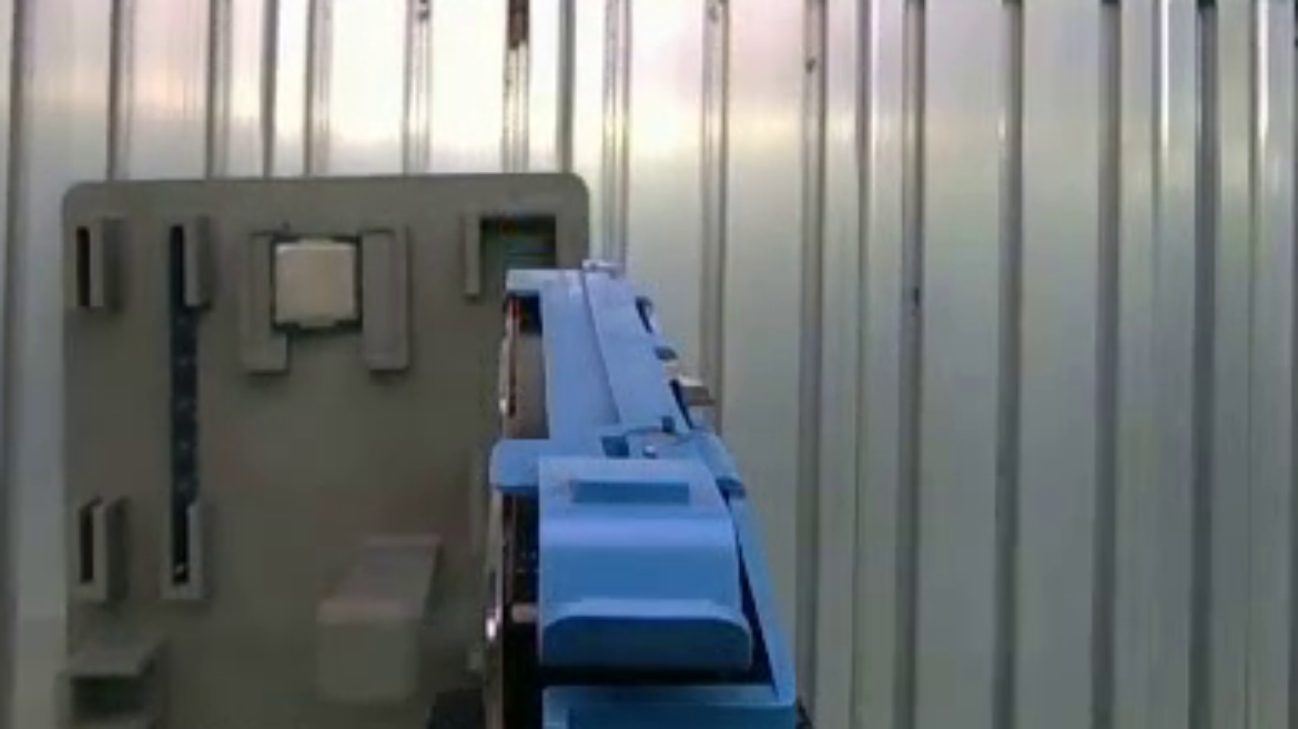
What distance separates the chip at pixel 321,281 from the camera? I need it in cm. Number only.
51.2
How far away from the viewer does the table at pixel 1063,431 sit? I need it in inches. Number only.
20.8
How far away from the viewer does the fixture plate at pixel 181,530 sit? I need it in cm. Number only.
50.2
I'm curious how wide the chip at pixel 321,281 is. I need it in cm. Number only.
3.2
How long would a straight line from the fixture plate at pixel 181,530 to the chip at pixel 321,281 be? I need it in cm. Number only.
10.8
